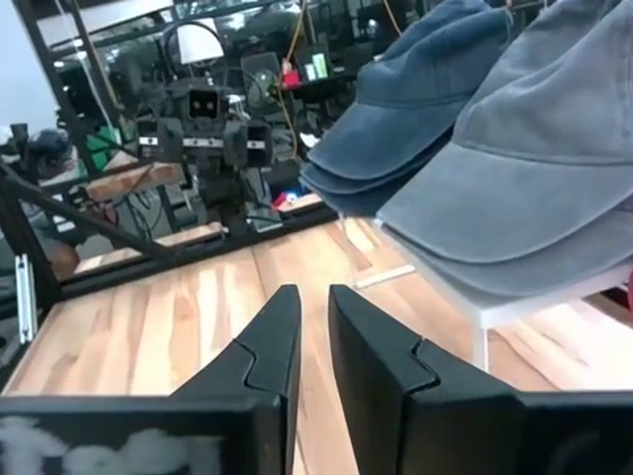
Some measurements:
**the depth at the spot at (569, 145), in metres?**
About 0.251 metres.

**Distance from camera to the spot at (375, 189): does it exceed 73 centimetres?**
No.

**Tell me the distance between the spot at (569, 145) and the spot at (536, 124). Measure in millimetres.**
About 21 millimetres.

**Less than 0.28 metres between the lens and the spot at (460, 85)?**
No.

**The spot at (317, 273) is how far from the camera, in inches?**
About 26.2 inches.

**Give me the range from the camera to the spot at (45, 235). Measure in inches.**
About 30.0 inches.

